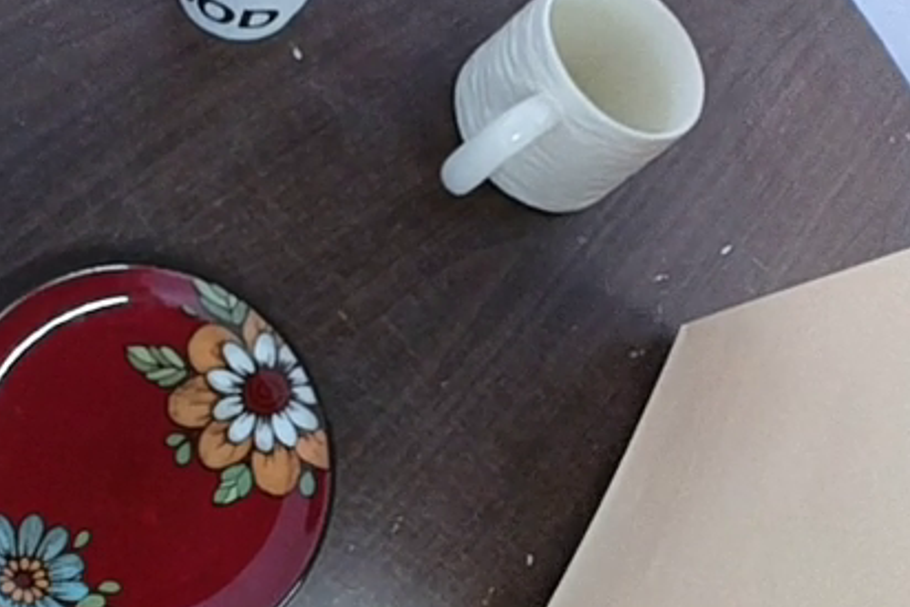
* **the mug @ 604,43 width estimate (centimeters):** 9.0
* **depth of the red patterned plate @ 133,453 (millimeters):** 278
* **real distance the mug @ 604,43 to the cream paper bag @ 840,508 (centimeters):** 25.0
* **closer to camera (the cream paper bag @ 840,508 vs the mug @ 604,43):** cream paper bag
